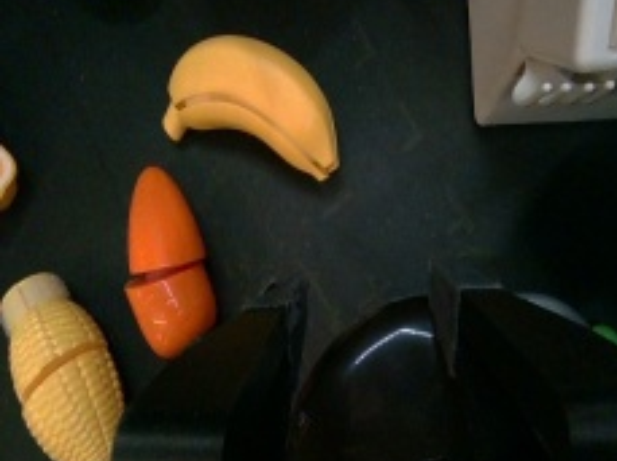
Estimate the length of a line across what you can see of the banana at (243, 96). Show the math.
Real span ≈ 8.0 cm
Edges: (171, 76), (332, 121)
Apparent span = √((332 − 171)² + (121 − 76)²) = 167 px
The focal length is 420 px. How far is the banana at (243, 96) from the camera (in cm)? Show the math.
Depth = focal length × real span / apparent span = 420 × 8.0 / 167 = 20.1 cm
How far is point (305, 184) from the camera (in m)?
0.211
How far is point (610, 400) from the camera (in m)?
0.072
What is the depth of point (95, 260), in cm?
21.5
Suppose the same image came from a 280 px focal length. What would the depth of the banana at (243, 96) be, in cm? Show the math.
Depth = focal length × real span / apparent span = 280 × 8.0 / 167 = 13.4 cm
